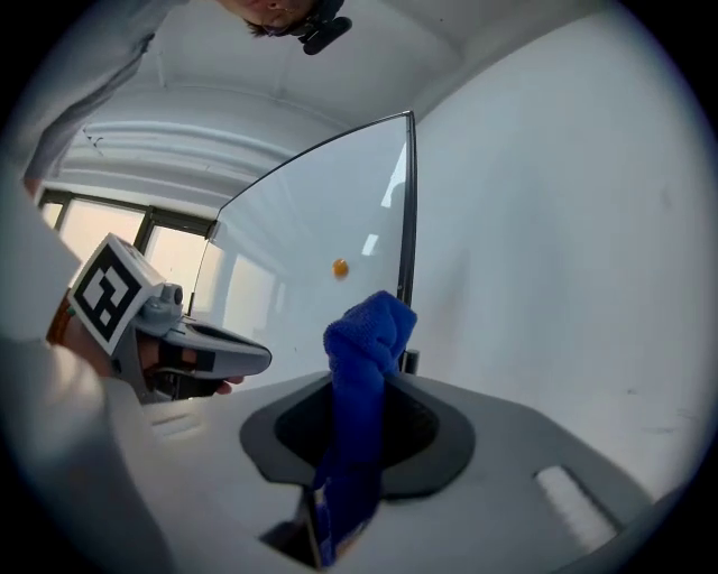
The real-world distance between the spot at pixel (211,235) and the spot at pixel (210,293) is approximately 37.5cm.
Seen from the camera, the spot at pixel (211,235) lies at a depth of 79.5cm.
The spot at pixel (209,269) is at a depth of 75.0cm.
